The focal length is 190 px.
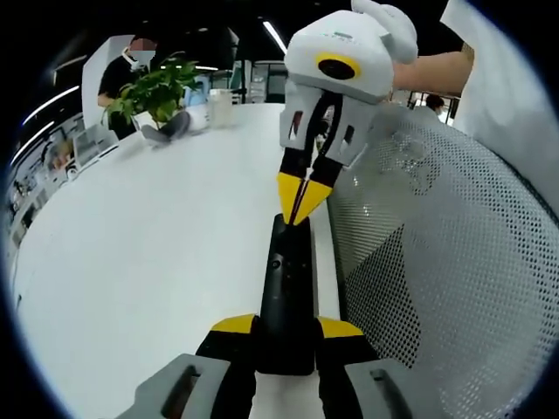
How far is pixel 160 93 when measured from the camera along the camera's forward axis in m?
0.363

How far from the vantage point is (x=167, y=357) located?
90 mm

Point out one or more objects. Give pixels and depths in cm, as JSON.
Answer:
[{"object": "black remote", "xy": [288, 288], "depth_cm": 13.3}, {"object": "white desk", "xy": [157, 253], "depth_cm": 16.0}]

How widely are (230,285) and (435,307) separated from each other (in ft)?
0.618

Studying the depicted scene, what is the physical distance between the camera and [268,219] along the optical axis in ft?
0.690

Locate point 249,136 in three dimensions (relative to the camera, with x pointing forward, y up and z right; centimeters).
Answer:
(45.9, 24.8, -11.2)

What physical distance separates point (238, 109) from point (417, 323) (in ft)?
4.054

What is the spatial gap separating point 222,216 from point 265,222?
55mm

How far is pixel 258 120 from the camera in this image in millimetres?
649

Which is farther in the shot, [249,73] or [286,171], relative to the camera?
[249,73]

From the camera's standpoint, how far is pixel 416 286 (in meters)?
0.142

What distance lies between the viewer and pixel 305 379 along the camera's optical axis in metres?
0.094

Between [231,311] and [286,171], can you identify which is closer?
[231,311]

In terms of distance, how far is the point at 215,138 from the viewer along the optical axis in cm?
45.1

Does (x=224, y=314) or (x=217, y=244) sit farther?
(x=217, y=244)

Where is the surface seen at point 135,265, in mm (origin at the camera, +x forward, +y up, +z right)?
(144, -42, -166)

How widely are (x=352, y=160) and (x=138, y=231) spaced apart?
0.259 metres

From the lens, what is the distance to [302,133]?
0.141m
